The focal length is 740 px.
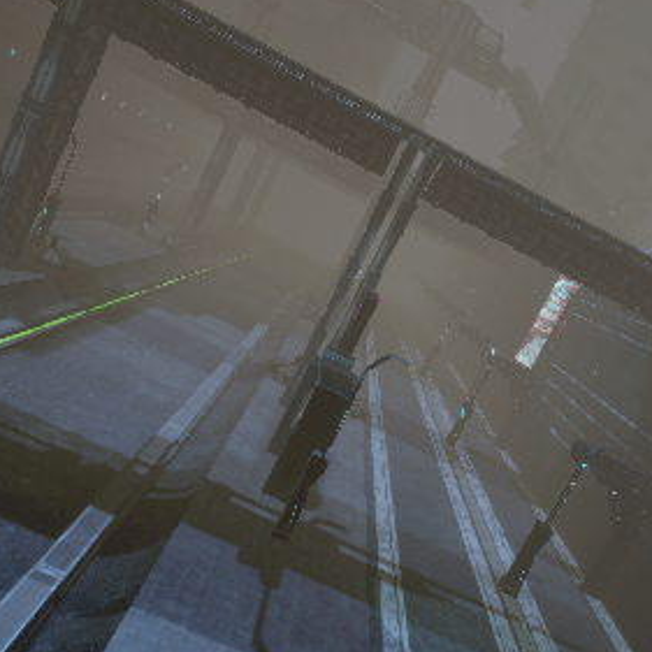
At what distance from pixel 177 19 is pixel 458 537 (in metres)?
21.1

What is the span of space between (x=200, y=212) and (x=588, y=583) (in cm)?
4770

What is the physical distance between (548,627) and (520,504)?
479 inches

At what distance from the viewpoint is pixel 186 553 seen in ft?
54.5

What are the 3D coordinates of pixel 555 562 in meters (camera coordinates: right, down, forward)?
(9.02, 9.28, 27.58)

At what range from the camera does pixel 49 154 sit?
1276 inches

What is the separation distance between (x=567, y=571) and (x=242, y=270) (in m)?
49.0

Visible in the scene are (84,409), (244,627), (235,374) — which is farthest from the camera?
(235,374)

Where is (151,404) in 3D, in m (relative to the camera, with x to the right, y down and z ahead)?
(-6.15, 2.96, 27.53)

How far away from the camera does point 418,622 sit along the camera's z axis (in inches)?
714

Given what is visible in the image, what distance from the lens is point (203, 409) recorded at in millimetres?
27391

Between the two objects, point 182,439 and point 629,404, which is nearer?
point 182,439

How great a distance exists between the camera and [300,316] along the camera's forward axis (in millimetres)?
54370

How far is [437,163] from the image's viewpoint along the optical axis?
29.2 metres

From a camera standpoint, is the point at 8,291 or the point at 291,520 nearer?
the point at 291,520

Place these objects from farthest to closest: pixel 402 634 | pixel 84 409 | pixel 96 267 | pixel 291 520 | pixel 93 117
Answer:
pixel 93 117 > pixel 96 267 > pixel 84 409 > pixel 291 520 > pixel 402 634

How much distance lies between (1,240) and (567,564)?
26.9 m

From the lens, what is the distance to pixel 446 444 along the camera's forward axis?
37.8 m

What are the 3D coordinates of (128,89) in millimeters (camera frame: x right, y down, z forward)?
(-18608, -22594, 76305)

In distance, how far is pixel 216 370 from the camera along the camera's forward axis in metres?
32.9

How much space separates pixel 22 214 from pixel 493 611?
24.0 meters

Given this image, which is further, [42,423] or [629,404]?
[629,404]

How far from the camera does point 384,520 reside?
2372 cm
